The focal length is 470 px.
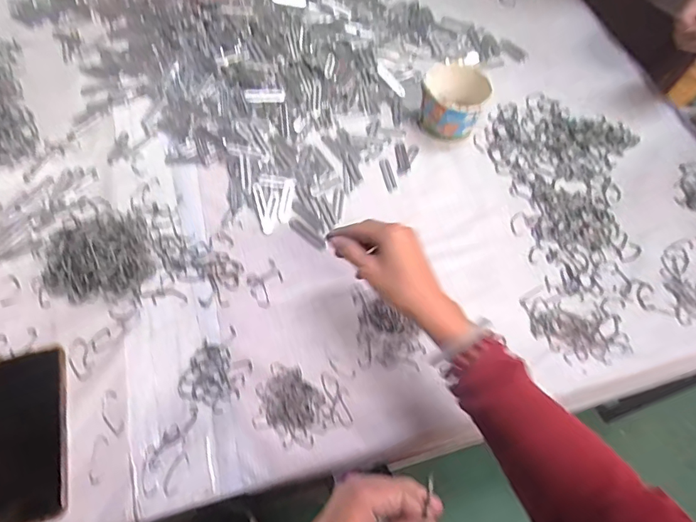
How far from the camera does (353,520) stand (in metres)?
0.249

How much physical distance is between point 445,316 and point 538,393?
9.5 cm

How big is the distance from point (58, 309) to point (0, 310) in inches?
2.52

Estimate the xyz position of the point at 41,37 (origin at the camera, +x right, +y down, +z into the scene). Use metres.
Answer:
(-0.505, -0.367, 0.739)

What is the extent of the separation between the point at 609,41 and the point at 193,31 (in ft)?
2.290

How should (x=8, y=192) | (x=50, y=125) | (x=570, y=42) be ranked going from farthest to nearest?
1. (x=570, y=42)
2. (x=50, y=125)
3. (x=8, y=192)

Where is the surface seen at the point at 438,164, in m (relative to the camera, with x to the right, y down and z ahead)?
(0.127, -0.137, 0.667)

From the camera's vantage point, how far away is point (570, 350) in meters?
0.548

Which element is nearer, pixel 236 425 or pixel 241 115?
pixel 236 425

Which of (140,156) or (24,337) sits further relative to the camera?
(140,156)

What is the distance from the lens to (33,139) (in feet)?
2.064

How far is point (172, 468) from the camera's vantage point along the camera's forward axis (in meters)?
0.444

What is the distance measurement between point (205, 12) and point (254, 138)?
9.73 inches

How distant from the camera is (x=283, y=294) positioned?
1.795 feet

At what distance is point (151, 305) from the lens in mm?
524

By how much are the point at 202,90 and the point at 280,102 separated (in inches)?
4.88

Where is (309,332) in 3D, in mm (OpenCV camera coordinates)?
(-45, 82, 528)

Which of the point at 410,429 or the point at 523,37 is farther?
the point at 523,37

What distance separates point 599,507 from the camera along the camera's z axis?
0.338 m

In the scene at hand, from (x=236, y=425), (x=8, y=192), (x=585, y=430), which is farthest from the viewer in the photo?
(x=8, y=192)

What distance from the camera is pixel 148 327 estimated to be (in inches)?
20.15

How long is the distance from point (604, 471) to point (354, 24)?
712 millimetres

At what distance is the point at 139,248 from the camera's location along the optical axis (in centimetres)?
54.8
